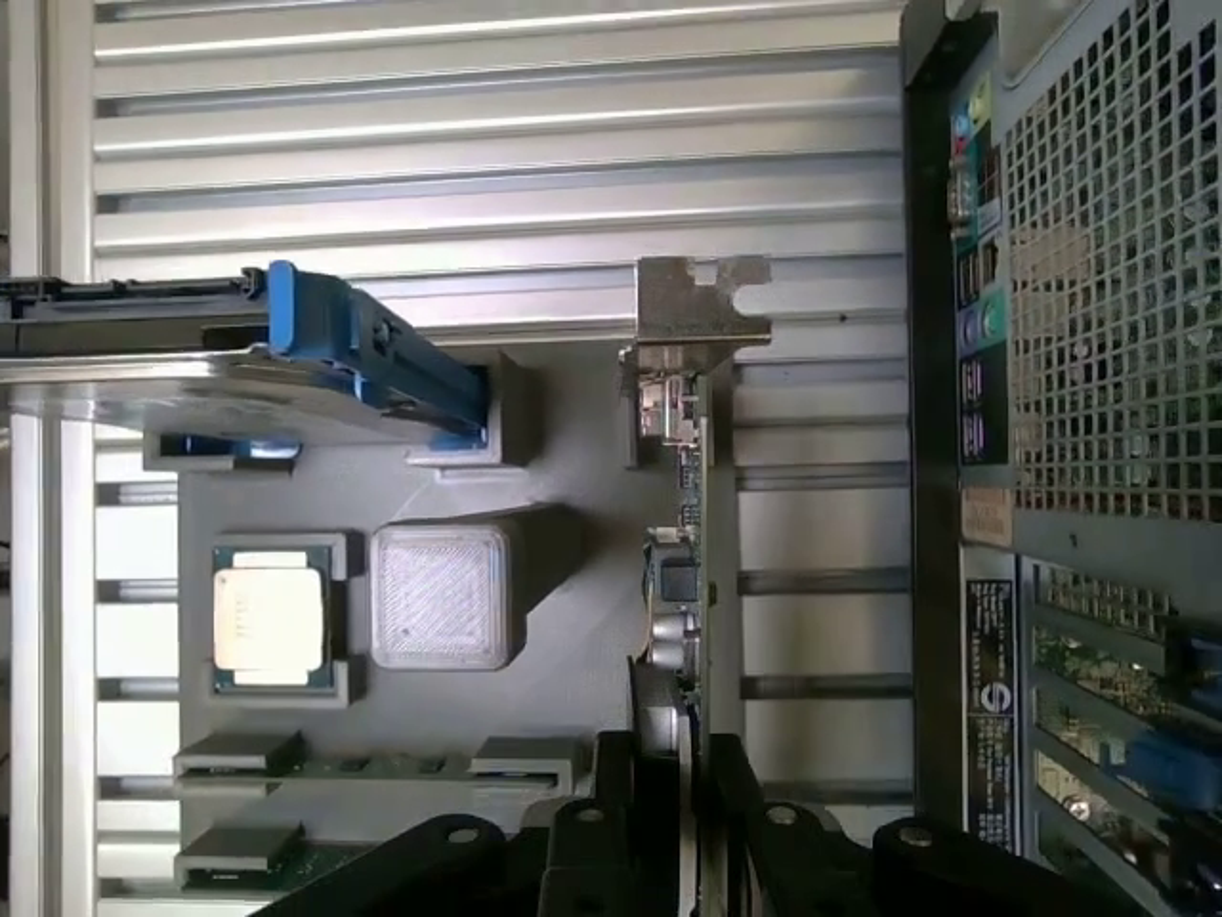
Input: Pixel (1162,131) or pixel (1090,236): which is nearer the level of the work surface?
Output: pixel (1090,236)
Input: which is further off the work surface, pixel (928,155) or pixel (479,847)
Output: pixel (479,847)
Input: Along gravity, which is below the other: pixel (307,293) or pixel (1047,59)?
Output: pixel (1047,59)
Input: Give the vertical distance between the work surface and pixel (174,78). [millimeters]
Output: 0mm
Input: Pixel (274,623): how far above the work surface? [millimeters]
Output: 22mm
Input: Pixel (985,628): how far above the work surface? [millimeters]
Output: 19mm
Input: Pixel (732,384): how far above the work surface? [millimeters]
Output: 0mm
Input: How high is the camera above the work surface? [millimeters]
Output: 288mm
